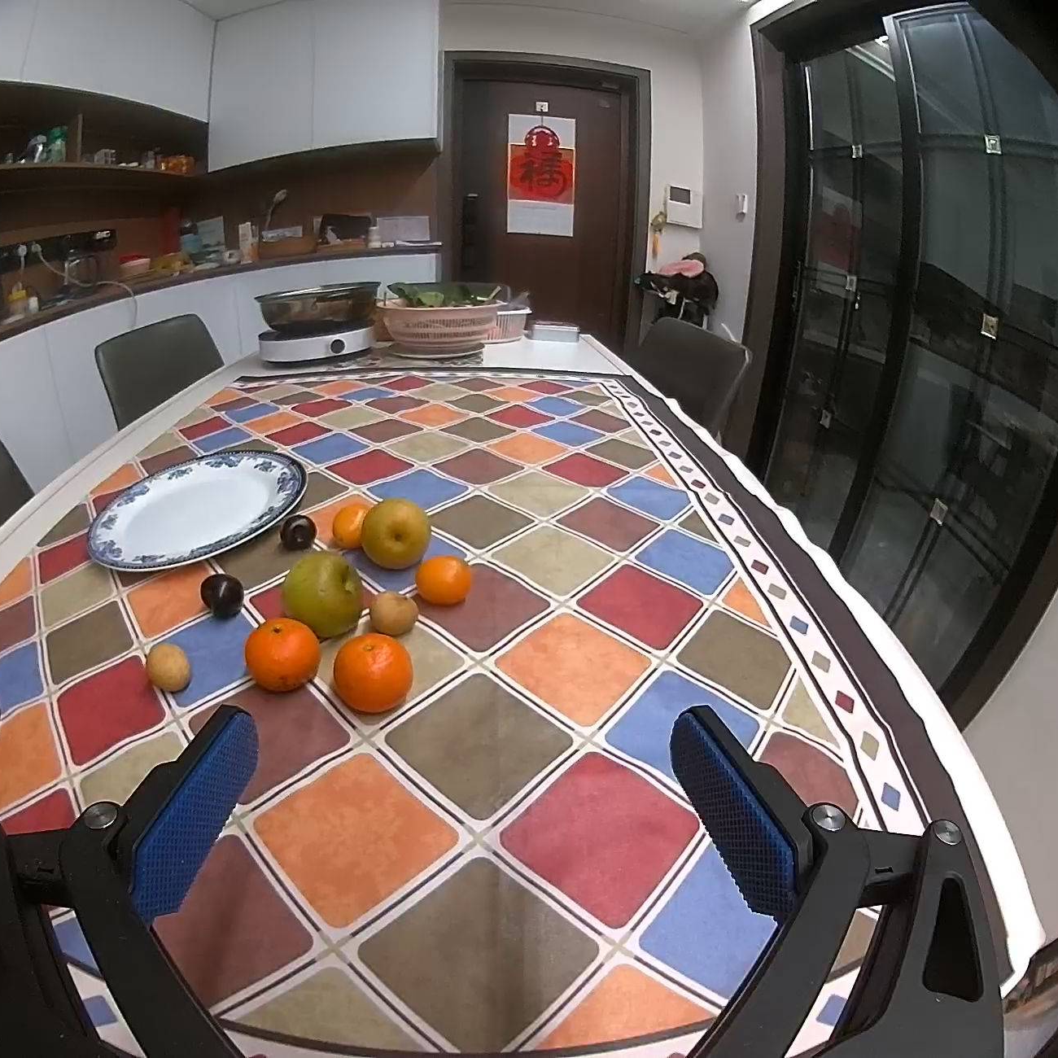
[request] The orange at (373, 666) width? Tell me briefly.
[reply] Probably around 40 millimeters.
